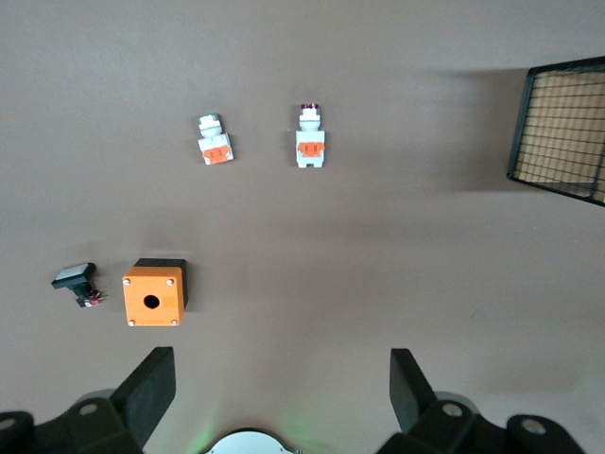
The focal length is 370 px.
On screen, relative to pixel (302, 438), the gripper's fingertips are higher.
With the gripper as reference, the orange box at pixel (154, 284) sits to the left.
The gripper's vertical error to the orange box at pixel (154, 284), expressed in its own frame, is 4 cm down.
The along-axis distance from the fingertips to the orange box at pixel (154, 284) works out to 33 cm.
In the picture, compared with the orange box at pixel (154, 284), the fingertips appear lower.
